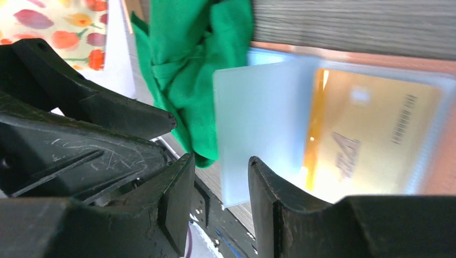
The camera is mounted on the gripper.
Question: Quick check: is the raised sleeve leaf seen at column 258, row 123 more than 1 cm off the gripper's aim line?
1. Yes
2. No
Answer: 1. Yes

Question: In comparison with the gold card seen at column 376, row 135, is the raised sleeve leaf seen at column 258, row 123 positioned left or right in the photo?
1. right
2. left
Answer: 2. left

